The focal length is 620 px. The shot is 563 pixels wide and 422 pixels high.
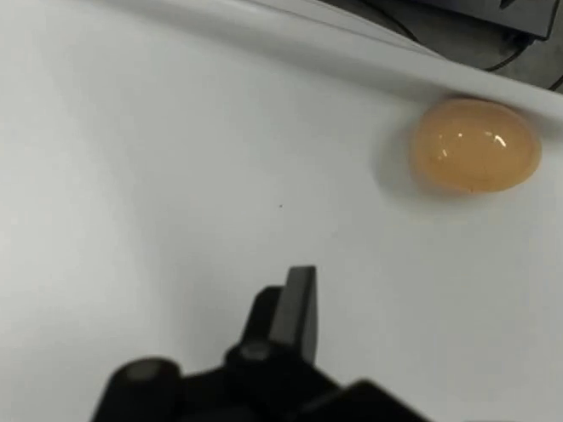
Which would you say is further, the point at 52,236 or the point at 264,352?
the point at 52,236

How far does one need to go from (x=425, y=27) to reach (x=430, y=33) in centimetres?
1.4

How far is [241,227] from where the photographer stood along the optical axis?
0.34 meters

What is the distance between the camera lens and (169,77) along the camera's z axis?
334 mm

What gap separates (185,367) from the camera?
358 millimetres

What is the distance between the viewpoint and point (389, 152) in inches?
13.12

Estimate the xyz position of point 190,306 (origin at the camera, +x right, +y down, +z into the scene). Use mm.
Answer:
(-49, 53, 352)

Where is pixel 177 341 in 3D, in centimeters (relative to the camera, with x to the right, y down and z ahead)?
(-5.6, 7.2, 35.6)

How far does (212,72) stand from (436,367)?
204mm

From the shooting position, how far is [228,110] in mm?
335

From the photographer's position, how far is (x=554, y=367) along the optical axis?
1.130 feet

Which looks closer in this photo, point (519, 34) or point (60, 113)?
point (60, 113)

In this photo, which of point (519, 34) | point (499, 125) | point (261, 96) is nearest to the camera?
point (499, 125)

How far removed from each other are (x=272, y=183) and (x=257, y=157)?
0.62 inches

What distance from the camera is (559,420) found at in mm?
348

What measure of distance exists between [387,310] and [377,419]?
0.26m

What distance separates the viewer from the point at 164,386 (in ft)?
0.35

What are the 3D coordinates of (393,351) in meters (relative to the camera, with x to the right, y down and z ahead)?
(0.064, 0.080, 0.350)

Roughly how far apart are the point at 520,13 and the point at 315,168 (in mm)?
805

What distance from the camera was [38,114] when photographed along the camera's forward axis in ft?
1.11

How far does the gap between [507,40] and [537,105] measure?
34.29 inches

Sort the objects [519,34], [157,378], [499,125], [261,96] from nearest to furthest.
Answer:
1. [157,378]
2. [499,125]
3. [261,96]
4. [519,34]

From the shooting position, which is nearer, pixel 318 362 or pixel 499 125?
pixel 499 125
